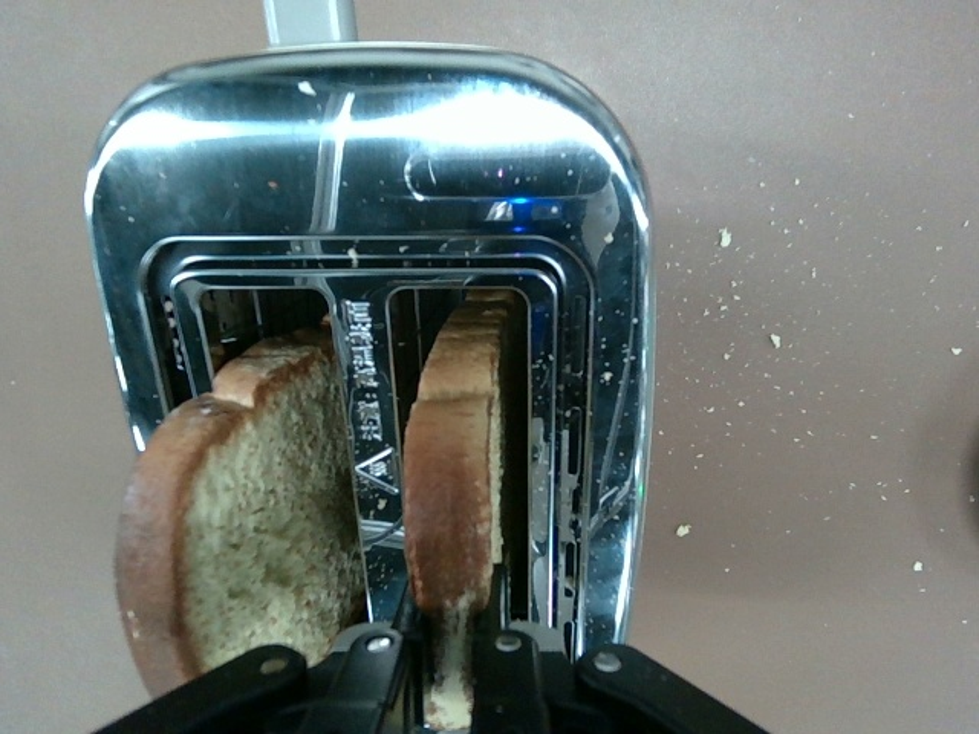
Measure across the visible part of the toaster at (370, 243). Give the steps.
Real span ≈ 13.3 cm
Opposite edges: (362, 540), (376, 45)
Span in pixels = √((376 − 362)² + (540 − 45)²) = 495 px
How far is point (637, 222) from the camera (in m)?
0.14
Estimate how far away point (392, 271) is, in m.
0.15
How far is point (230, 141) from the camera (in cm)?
13.8
